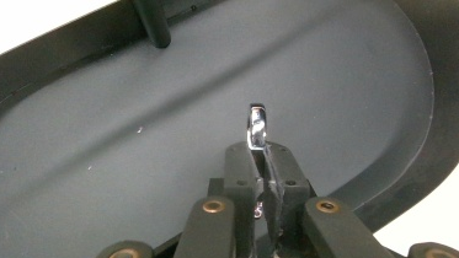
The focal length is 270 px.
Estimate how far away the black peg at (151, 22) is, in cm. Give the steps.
True size: about 1.1 cm
Edge pixels: (144, 26), (165, 16)
Size in pixels = sqrt((165 - 144)^2 + (26 - 16)^2) = 23 px
Depth = focal length * true size / size in pixels = 270 * 1.1 / 23 = 12.9 cm
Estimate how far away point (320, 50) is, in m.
0.161
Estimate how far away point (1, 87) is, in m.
0.130
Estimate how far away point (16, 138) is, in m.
0.139
